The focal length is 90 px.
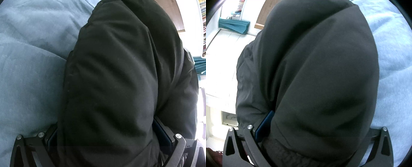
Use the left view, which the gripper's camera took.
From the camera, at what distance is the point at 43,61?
86mm

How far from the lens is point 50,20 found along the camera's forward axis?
90 mm

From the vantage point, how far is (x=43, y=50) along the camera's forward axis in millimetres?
86

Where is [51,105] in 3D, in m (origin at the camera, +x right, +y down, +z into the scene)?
(-0.058, 0.023, 0.089)

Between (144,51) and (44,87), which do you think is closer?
(144,51)

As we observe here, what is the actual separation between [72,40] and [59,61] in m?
0.037

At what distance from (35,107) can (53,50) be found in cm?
6.8

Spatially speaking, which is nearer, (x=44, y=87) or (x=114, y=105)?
(x=114, y=105)

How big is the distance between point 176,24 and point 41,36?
156.8 centimetres

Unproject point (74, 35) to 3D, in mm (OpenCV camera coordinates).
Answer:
(-42, -69, 117)

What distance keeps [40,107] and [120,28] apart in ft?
0.356

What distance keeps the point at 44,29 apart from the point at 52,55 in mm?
39

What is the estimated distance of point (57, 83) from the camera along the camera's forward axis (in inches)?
3.82

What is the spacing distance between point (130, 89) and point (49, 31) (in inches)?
4.61

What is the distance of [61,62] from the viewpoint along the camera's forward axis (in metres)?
0.102

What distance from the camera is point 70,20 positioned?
11.3cm

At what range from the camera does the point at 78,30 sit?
12.2cm

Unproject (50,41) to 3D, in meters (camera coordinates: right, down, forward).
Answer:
(-0.065, -0.052, 0.092)

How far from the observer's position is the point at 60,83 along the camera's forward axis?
10.0 centimetres

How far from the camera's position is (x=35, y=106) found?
0.251 feet

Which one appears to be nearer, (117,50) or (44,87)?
(117,50)
